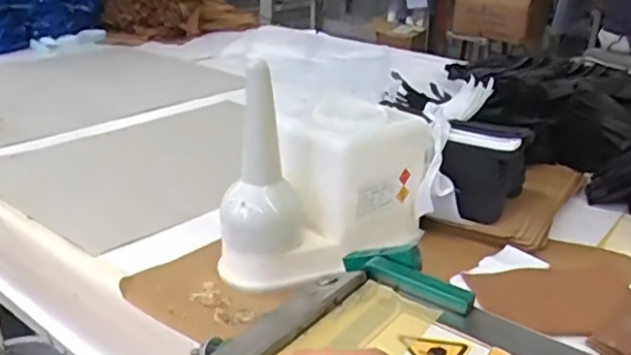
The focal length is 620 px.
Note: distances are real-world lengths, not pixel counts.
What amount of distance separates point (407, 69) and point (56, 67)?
92.0cm

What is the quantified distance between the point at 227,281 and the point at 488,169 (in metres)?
0.343

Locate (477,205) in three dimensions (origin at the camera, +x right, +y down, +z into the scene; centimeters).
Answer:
(20.5, 3.5, 79.1)

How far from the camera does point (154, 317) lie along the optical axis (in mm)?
612

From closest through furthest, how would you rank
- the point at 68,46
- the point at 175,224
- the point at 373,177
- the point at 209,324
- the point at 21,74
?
the point at 209,324, the point at 373,177, the point at 175,224, the point at 21,74, the point at 68,46

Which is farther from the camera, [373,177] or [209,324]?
[373,177]

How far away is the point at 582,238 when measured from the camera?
0.934m

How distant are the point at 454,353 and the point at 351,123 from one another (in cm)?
38.3

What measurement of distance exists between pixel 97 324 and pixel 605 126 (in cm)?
72.3

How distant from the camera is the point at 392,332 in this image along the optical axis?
0.402 meters

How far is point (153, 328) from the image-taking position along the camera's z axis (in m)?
0.615

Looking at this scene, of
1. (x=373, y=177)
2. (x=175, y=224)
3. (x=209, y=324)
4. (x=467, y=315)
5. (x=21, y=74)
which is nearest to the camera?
(x=467, y=315)

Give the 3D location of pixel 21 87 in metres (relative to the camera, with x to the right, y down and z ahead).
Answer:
(-0.723, -0.221, 1.537)

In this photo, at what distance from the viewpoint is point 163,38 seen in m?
1.878

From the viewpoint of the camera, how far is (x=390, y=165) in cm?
73.7

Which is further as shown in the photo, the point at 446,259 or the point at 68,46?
the point at 68,46

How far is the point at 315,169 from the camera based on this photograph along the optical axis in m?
0.673

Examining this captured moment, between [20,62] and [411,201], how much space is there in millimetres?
1280

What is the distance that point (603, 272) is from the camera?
0.727 m

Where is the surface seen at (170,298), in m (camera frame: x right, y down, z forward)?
(-0.149, 0.124, 0.642)

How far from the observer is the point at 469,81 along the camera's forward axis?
1.030m

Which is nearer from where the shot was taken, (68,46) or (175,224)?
(175,224)

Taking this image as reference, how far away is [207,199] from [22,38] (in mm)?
1171
